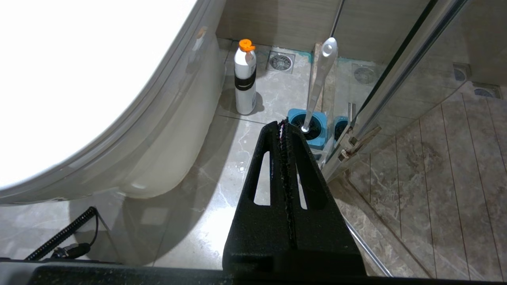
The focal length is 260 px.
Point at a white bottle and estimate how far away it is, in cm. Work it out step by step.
Location: (245, 61)
Edge pixels: (235, 76), (255, 76)
Size in the image = 255 − 235 = 20 px
True size ≈ 5.4 cm
Depth = focal length × true size ÷ size in the image = 260 × 5.4 ÷ 20 = 70.2 cm
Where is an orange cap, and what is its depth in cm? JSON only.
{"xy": [245, 42], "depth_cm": 61.4}
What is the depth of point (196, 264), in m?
0.63
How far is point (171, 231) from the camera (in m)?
0.67
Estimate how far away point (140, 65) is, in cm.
35.2
